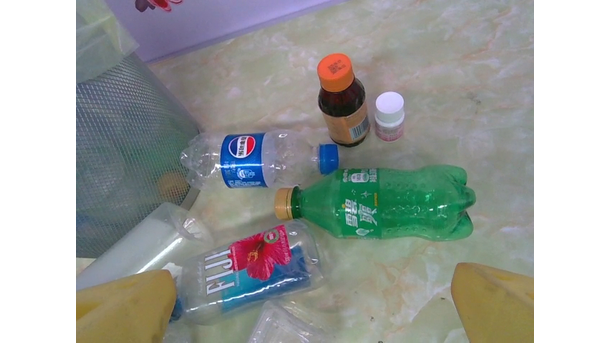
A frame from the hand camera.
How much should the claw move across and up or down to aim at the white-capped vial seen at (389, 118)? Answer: right: 0.075 m, up: 0.009 m
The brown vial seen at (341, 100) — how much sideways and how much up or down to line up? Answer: right: 0.028 m, up: 0.027 m
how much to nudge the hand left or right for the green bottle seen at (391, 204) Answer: right: 0.062 m
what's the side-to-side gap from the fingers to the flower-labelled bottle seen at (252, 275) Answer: left: 0.045 m
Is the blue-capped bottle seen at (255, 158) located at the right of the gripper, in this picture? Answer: no
